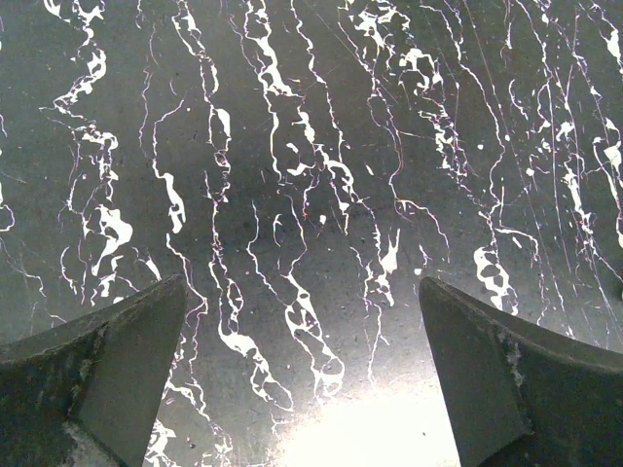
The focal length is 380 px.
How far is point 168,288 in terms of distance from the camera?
0.132 m

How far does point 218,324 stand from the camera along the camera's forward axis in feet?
1.015

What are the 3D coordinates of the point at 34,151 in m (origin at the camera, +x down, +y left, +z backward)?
(-0.074, 0.232, -0.325)

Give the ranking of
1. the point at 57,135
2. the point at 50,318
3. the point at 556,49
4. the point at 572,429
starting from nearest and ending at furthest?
the point at 572,429, the point at 50,318, the point at 57,135, the point at 556,49

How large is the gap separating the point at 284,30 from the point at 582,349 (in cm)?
35.2

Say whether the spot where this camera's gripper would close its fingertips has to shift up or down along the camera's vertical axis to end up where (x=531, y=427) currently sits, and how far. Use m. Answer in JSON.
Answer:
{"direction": "down", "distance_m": 0.020}

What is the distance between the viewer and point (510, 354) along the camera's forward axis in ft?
0.275

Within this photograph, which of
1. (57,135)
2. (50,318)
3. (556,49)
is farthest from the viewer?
(556,49)

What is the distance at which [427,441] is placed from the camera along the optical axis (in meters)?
0.302

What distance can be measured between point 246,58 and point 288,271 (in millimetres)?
195

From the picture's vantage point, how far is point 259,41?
34.6 cm

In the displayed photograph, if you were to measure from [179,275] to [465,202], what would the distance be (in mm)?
251

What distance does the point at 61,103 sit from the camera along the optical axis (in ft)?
1.088

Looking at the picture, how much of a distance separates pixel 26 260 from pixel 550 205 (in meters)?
0.448

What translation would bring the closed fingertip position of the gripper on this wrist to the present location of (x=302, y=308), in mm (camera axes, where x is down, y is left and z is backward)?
(40, 1, -164)

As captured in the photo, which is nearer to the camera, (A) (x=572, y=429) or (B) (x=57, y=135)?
(A) (x=572, y=429)

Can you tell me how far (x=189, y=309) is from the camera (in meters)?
0.310

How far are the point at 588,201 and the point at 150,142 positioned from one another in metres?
0.387

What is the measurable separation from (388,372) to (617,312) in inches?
7.98

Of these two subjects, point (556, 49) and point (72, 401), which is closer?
point (72, 401)

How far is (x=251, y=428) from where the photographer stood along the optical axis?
29.9cm

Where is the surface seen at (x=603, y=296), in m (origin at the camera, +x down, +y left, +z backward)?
(0.051, -0.255, -0.321)

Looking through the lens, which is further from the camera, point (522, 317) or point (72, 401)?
point (522, 317)

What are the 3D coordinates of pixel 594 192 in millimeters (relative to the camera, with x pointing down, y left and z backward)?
(-40, -257, -334)

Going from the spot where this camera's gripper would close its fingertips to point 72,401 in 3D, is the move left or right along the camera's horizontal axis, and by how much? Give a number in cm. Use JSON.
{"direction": "left", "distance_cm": 4.7}

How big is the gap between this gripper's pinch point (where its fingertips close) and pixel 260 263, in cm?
17.2

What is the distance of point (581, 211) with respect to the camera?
331mm
